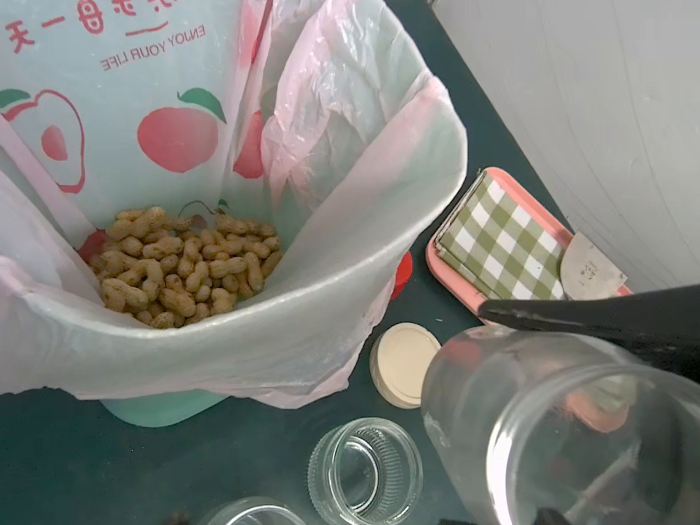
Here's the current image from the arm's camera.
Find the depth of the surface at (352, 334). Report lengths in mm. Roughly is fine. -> 217 millimetres.
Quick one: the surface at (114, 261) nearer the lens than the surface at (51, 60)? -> No.
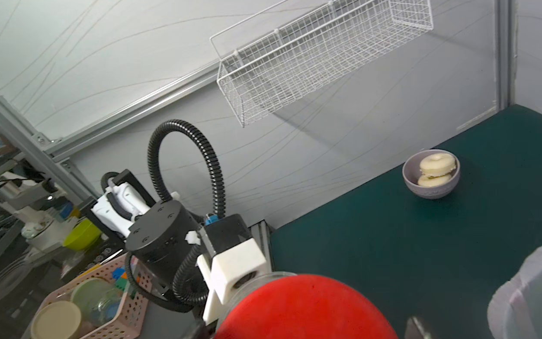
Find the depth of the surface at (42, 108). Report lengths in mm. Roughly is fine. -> 624 millimetres.
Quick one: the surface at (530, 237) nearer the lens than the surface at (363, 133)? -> Yes.
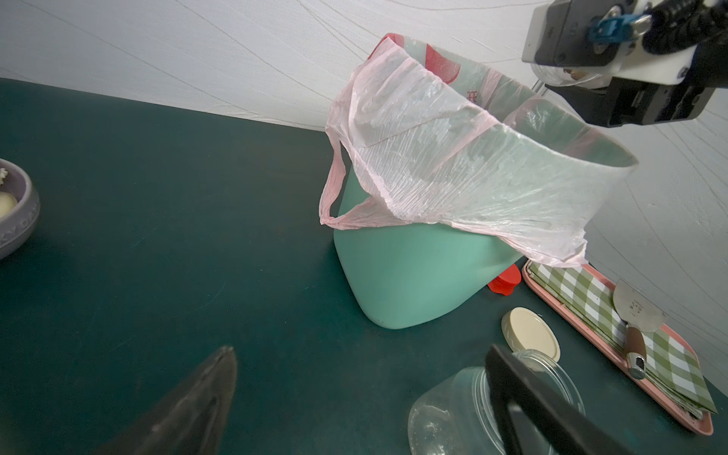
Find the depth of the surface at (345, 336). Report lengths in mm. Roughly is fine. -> 304 millimetres.
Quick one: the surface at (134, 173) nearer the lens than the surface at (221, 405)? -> No.
